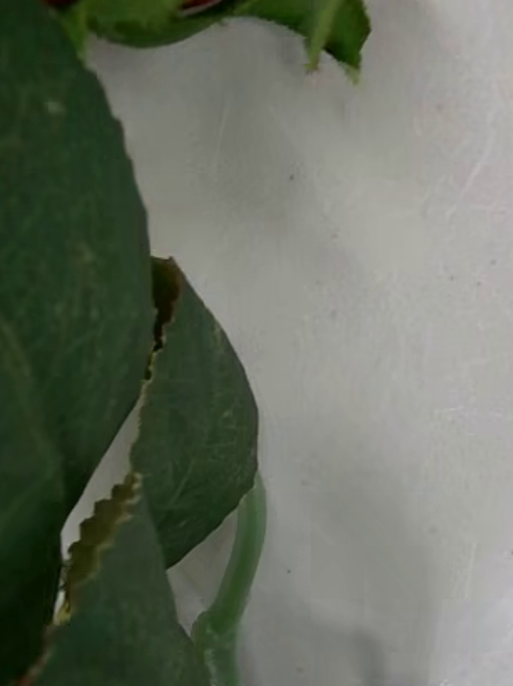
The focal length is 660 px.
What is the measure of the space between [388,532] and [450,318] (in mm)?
33

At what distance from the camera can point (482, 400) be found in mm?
90

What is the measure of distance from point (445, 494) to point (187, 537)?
0.037m

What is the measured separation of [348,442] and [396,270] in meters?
0.025

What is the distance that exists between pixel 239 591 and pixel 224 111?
2.70 inches

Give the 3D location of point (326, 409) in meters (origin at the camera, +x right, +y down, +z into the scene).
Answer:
(0.010, 0.009, 0.092)

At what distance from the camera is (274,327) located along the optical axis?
0.294 ft

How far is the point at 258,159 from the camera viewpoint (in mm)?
85

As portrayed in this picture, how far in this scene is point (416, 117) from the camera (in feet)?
0.272

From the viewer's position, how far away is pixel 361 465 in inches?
3.66

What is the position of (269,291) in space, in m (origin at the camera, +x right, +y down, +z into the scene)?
(0.002, -0.007, 0.089)

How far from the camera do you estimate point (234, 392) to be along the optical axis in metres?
0.083

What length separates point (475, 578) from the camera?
0.314 ft

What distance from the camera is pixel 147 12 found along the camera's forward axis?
0.252 feet

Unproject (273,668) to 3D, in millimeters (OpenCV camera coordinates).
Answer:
(3, 52, 101)

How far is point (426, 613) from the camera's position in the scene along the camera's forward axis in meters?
0.097
